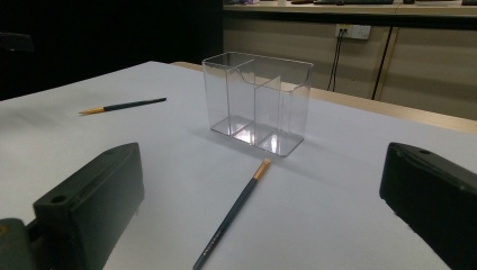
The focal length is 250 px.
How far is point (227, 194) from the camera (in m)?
0.247
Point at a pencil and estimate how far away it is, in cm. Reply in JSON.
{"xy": [248, 190], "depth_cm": 24.4}
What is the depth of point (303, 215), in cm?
22.0
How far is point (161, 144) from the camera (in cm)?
33.2
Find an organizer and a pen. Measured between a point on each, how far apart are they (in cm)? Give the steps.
Organizer: at (257, 86), depth: about 27.1 cm
Pen: at (126, 105), depth: about 43.5 cm
Difference across the image: about 22.0 cm
Depth difference = 43.5 - 27.1 = 16.4 cm
Total distance = sqrt(difference across the image^2 + depth difference^2) = sqrt(22.0^2 + 16.4^2) = 27.4 cm
